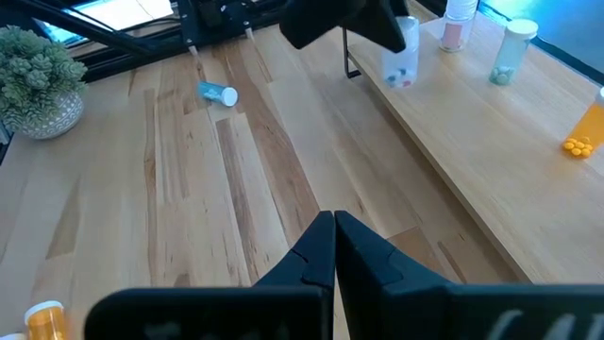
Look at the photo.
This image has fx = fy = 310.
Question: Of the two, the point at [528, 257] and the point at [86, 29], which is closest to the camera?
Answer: The point at [528, 257] sits closer.

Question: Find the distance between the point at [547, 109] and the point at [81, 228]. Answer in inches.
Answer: Just about 20.7 inches.

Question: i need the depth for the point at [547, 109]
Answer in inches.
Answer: About 12.0 inches.

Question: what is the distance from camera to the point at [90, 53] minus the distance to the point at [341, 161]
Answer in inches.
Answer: About 8.2 inches further away.

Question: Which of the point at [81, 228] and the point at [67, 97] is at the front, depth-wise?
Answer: The point at [81, 228] is nearer.

